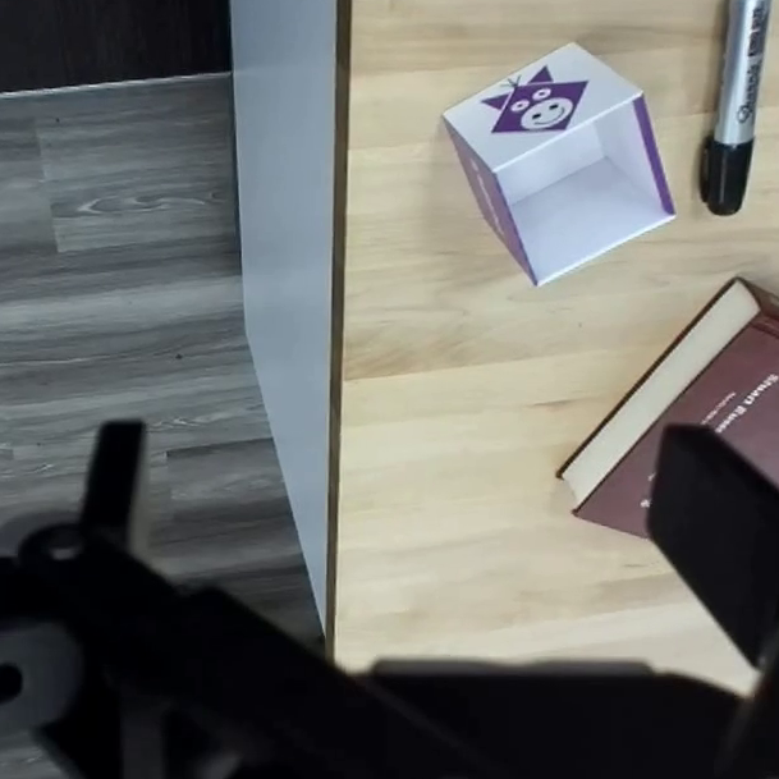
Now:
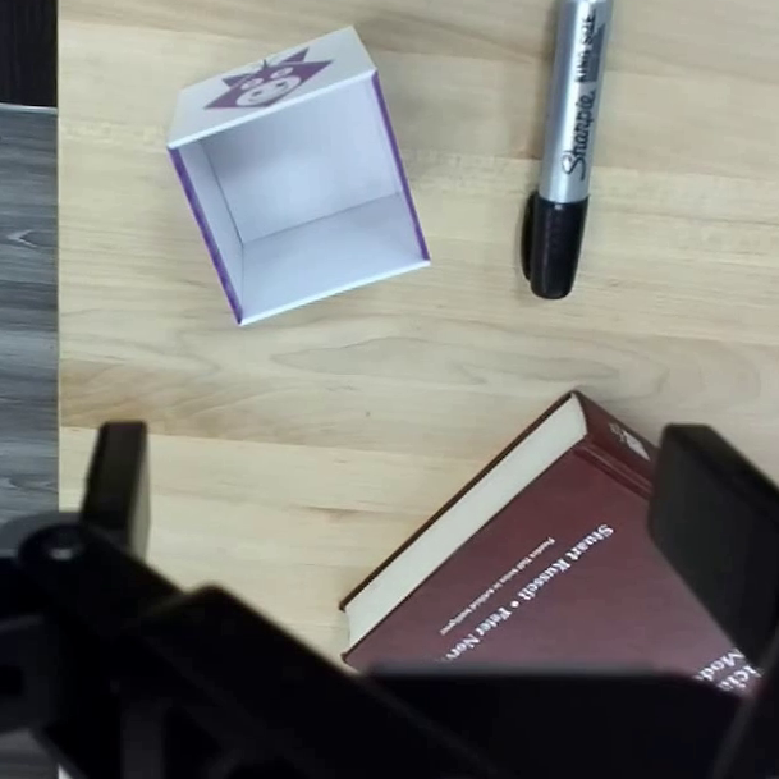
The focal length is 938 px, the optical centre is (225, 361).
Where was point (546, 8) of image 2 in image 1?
[717, 2]
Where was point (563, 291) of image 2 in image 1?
[735, 208]
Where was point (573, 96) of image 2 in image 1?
[744, 66]
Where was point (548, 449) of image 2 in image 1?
[727, 326]
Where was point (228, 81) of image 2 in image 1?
[491, 103]
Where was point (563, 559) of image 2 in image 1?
[741, 406]
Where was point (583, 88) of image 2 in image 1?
[753, 60]
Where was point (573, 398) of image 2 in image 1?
[738, 283]
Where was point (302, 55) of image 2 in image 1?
[546, 74]
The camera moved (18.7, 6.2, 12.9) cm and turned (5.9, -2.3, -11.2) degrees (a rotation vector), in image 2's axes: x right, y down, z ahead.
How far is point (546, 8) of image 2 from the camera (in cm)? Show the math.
In image 1: (717, 2)
Lens distortion: small
Corrected for the turn = (717, 2) rotated by (-5.9, 2.3, 11.2) degrees = (802, 205)
Shift in x = 802 - 546 = 256 px
Pixels from centre = 802 - 225 = 577 px
Depth = (focal length * move right - pixels from centre * move ahead) / shift = (938 * 18.7 - 577 * 12.9) / 256 = (17540.6 - 7443.3) / 256 = 10097.3 / 256 = 39.4 cm
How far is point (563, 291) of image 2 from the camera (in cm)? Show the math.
In image 1: (735, 208)
Lens distortion: small
Corrected for the turn = (735, 208) rotated by (-5.9, 2.3, 11.2) degrees = (793, 410)
Shift in x = 793 - 563 = 230 px
Pixels from centre = 793 - 225 = 568 px
Depth = (focal length * move right - pixels from centre * move ahead) / shift = (938 * 18.7 - 568 * 12.9) / 230 = (17540.6 - 7327.2) / 230 = 10213.4 / 230 = 44.4 cm
